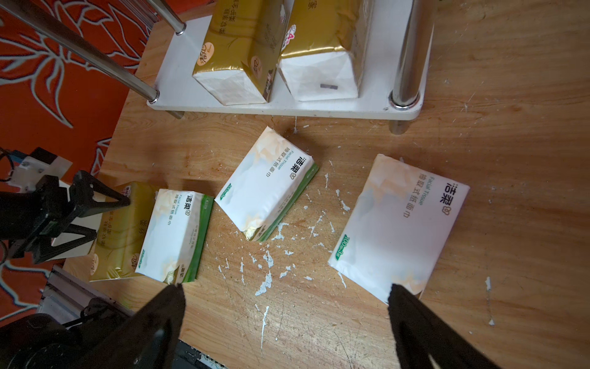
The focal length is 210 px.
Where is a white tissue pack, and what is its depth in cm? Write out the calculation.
Pixel: (388, 249)
Opposite edges: (368, 291), (424, 170)
Apparent span = √((424 - 368)² + (291 - 170)²) = 133 px
Actual span ≈ 12.9 cm
Depth = focal length · actual span / apparent span = 210 · 12.9 / 133 = 20.4 cm
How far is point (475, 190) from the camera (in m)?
0.24
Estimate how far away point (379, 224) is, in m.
0.22
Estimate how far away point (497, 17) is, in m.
0.28
